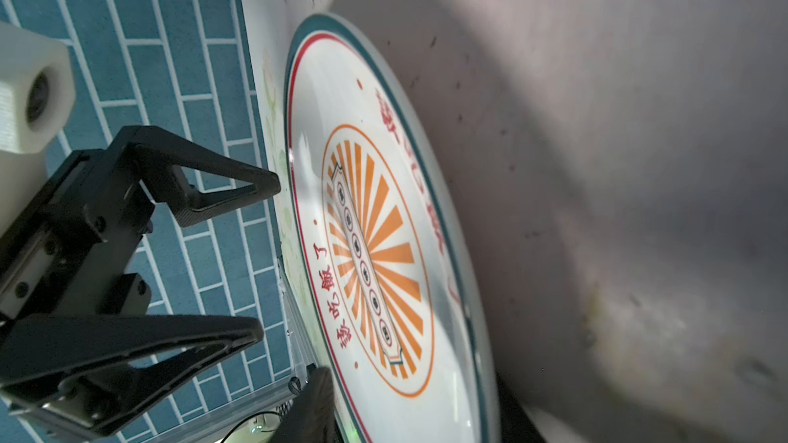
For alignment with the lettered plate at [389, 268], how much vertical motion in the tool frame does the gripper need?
Up 1.0 cm

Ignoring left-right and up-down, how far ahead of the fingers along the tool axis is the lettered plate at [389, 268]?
About 3.3 cm

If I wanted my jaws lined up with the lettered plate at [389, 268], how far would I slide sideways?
Left 0.3 cm

